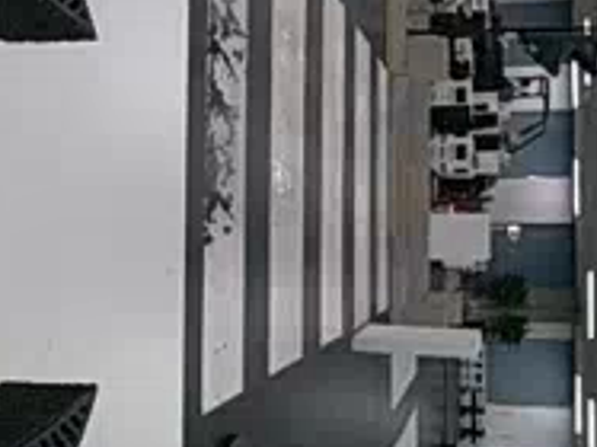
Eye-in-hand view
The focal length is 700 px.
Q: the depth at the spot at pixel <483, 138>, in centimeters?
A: approximately 966.5 centimeters
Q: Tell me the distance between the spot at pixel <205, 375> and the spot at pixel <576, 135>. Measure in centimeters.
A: approximately 1126.7 centimeters
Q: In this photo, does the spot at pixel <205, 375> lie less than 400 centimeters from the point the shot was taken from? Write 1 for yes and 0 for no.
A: 1
